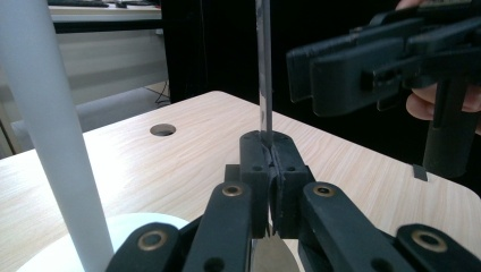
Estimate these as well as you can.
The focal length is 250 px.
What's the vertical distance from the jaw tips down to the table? Around 18.9 cm.
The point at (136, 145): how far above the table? Around 0.0 cm.
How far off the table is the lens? Around 25.1 cm.
